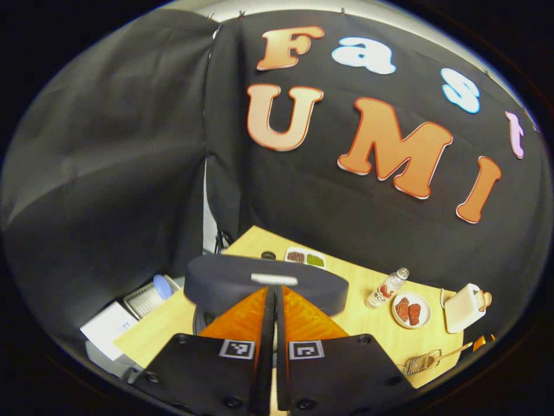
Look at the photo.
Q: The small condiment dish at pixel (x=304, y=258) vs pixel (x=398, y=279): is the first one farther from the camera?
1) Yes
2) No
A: 1
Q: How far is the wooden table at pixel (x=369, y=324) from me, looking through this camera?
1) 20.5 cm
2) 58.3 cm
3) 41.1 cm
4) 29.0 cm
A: 3
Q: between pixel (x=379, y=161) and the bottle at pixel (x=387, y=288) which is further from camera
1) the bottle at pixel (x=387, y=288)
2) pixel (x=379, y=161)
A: 2
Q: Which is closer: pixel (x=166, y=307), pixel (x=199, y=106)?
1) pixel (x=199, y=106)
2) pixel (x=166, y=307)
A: 2
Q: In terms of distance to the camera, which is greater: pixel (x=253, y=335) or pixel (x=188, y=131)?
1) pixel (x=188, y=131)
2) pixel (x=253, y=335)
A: 1
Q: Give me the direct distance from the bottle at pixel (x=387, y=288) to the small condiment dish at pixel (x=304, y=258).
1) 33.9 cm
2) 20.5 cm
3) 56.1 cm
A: 1
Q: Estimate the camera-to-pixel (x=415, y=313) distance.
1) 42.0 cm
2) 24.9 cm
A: 1
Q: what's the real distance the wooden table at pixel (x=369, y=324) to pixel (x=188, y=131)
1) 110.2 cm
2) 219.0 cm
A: 1
